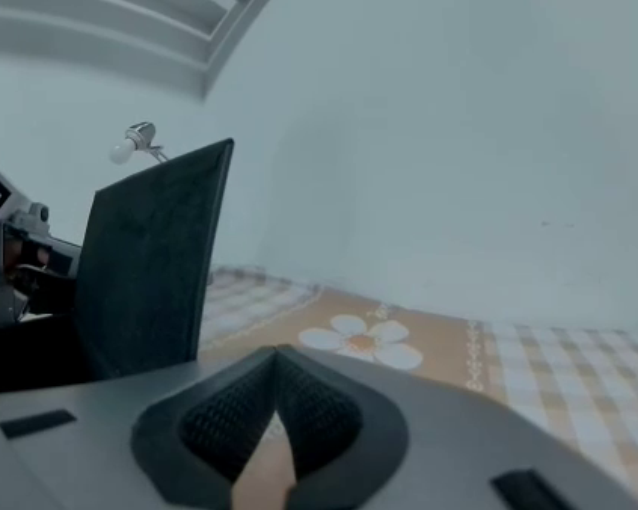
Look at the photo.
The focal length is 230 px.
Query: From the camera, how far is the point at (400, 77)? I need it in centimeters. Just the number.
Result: 42.0
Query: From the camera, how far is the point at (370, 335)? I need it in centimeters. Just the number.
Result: 36.4
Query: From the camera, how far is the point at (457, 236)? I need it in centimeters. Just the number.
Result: 42.5
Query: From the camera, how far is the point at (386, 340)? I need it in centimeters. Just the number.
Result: 35.0
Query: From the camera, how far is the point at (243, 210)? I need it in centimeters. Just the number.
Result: 69.7
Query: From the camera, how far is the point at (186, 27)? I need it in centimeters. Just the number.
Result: 61.2
